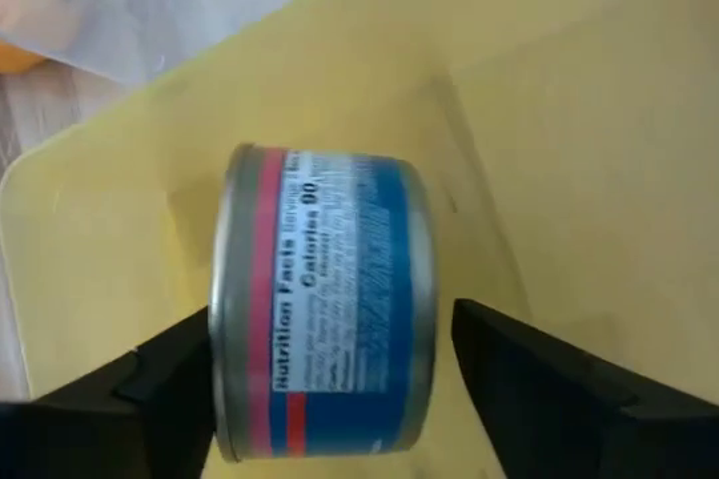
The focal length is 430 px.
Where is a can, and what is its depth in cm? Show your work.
Location: (324, 313)
Edge pixels: (209, 301), (435, 315)
Size in pixels = √((435 − 209)² + (315 − 301)²) = 226 px
Actual size ≈ 4.3 cm
Depth = focal length × actual size ÷ size in pixels = 430 × 4.3 ÷ 226 = 8.2 cm
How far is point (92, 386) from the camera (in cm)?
6.2
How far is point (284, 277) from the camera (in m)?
0.08
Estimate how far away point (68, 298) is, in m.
0.17
